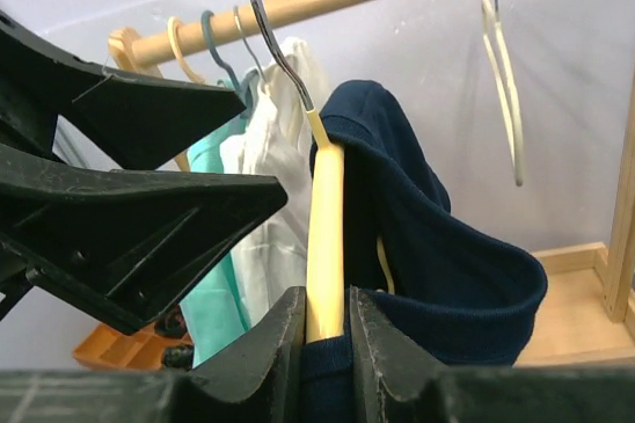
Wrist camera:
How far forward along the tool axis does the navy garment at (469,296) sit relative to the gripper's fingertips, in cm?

2.4

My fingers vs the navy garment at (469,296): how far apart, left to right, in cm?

right 6.0

